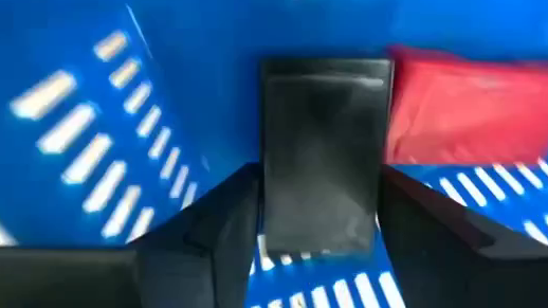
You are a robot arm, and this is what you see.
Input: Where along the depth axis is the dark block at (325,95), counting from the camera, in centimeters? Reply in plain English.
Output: In this image, the depth of the dark block at (325,95) is roughly 9.3 cm.
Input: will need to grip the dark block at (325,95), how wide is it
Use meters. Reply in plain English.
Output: To fit around the dark block at (325,95), the fingers should spread 0.034 m.
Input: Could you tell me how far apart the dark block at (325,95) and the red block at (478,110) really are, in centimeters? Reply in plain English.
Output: The estimated distance from the red block at (478,110) to the dark block at (325,95) is 7.1 cm.
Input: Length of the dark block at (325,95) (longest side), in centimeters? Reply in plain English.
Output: Taking its longest dimension, the dark block at (325,95) measures about 5.7 cm.
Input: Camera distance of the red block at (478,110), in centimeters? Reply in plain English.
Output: The distance between the lens and the red block at (478,110) is 12.9 cm.
